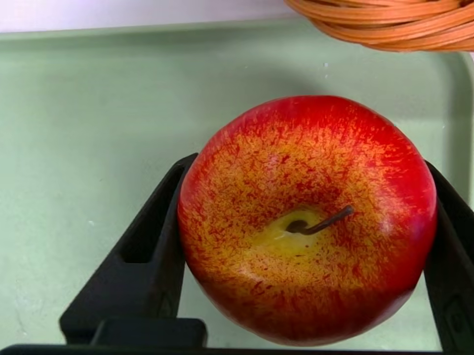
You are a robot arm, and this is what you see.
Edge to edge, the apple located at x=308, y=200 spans 6.6 cm.
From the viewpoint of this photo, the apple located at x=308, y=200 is 7.7 cm away.
